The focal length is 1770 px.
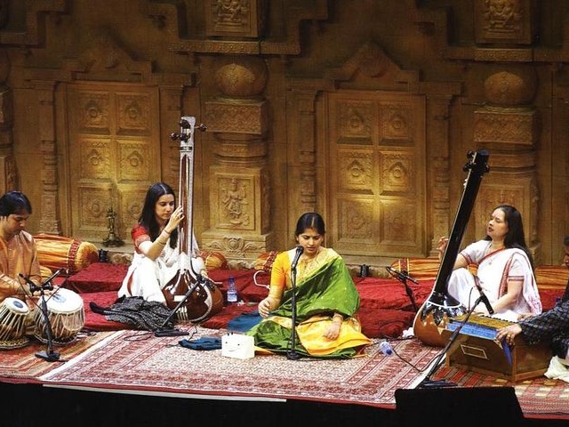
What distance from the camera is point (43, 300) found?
478 inches

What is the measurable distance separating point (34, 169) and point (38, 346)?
3359mm

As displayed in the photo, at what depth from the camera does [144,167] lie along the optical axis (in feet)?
50.1

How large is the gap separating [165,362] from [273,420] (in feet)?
3.81

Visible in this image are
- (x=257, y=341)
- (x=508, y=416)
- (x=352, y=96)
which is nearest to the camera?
(x=508, y=416)

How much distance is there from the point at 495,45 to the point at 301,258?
8.59 feet

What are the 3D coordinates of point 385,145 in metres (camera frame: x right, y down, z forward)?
(0.83, -0.56, 14.57)

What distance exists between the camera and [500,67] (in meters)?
13.9

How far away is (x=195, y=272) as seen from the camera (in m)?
13.2

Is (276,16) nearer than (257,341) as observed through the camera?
No

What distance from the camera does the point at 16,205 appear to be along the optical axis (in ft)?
40.8

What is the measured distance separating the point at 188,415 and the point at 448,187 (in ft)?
12.9

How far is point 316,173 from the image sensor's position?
14.8m

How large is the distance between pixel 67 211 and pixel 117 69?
1348 millimetres

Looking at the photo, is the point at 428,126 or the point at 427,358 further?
the point at 428,126

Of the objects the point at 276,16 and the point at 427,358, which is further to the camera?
the point at 276,16

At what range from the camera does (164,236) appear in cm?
1290

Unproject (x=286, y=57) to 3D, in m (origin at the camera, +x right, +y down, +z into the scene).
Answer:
(0.02, -1.29, 14.65)

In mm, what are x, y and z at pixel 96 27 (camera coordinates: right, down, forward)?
(-1607, -1592, 15130)

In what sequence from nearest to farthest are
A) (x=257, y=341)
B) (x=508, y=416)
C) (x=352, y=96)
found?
(x=508, y=416) < (x=257, y=341) < (x=352, y=96)

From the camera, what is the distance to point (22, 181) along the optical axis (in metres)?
15.6

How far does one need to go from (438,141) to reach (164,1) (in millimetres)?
2615

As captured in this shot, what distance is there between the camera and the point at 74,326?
40.7ft
